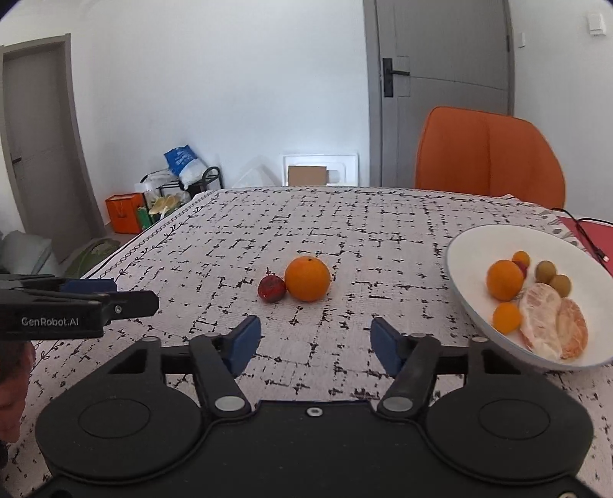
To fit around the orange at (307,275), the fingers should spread 0.04 m.
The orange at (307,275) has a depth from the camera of 0.24 m.
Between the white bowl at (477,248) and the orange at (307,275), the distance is 0.18 m.
